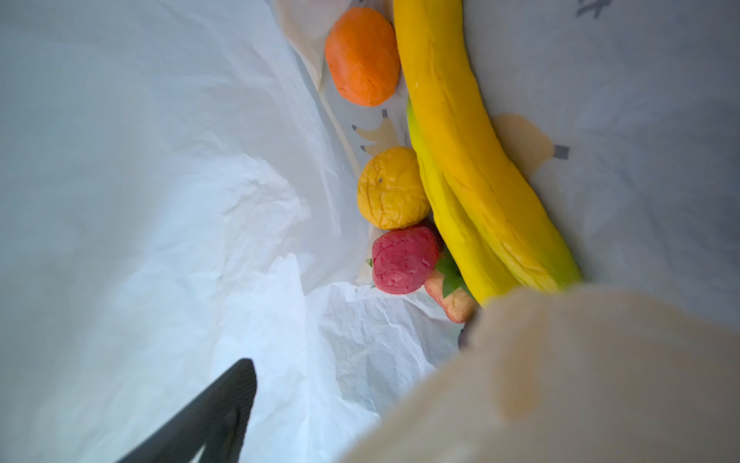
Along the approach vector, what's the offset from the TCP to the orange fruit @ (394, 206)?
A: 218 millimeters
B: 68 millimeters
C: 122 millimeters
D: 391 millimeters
C: 122 millimeters
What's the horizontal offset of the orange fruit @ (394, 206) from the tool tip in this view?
right by 15 millimeters
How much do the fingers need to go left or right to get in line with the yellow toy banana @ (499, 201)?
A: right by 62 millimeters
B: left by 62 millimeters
A: right by 62 millimeters
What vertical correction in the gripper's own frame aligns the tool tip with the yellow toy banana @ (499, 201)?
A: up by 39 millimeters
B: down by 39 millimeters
A: up by 39 millimeters
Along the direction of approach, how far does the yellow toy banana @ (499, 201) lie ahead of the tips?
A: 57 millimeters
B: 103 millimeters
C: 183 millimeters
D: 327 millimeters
A: 57 millimeters
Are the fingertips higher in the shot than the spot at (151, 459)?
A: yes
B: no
A: yes
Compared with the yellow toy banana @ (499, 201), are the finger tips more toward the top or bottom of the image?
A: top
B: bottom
B: bottom
